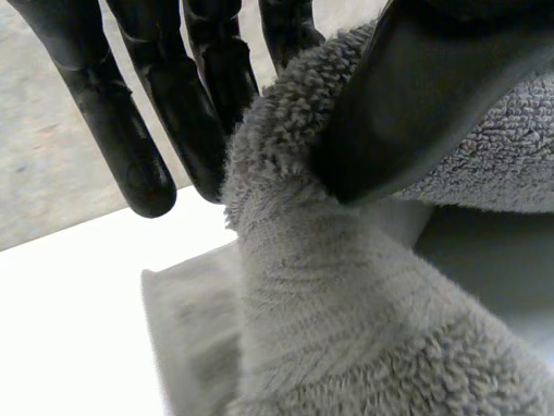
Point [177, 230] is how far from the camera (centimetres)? 50.8 centimetres
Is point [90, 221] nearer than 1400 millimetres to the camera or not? yes
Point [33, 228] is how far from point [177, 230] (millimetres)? 251 millimetres
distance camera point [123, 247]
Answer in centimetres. 49.7 centimetres
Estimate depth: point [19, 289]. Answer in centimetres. 45.5 centimetres
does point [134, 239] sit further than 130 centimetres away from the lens no
